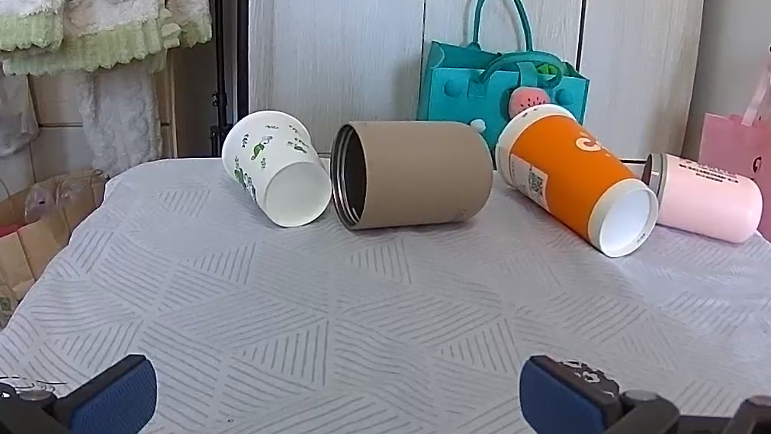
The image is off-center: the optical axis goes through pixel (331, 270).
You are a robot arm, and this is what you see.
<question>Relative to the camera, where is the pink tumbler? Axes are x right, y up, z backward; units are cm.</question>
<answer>32.0, 2.3, -40.0</answer>
